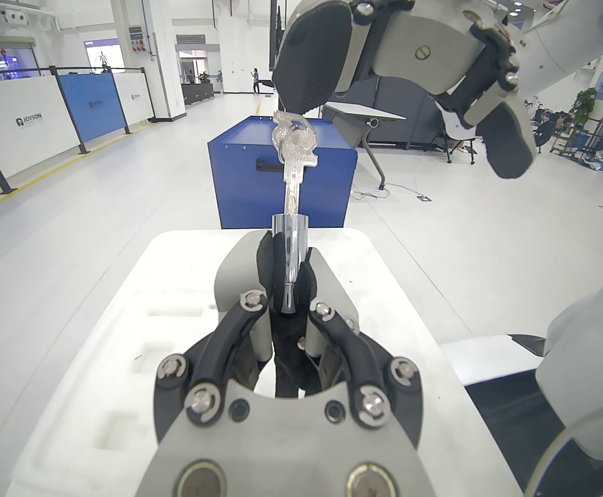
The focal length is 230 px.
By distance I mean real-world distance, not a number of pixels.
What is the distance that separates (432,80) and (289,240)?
0.141 meters

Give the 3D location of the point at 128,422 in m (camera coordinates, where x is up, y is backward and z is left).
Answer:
(-0.199, -0.246, 0.186)

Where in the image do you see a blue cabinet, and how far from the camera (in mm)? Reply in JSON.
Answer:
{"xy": [251, 191], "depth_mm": 660}

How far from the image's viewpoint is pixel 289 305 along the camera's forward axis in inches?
4.53

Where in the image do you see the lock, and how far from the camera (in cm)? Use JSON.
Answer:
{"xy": [290, 249], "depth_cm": 11.7}

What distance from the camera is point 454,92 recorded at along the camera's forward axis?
136mm

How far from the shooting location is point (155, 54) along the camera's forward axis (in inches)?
170.89

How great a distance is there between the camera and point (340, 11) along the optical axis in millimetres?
105

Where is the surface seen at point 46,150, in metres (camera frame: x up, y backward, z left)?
(1.328, -2.661, 3.138)

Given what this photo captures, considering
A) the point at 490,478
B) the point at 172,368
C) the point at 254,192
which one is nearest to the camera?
the point at 172,368

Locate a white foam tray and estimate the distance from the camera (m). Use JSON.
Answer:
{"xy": [155, 311], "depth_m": 0.376}

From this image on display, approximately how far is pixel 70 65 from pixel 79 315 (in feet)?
16.544

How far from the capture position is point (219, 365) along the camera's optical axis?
6.8cm

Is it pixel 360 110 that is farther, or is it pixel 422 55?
pixel 360 110

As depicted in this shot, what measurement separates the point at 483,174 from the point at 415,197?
177.4cm

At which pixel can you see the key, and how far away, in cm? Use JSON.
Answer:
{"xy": [294, 145], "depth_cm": 13.5}

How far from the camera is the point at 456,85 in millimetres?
135

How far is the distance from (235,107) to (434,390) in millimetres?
6925

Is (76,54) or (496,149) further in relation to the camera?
(76,54)

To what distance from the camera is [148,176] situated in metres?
2.533

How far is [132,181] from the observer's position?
2411 mm
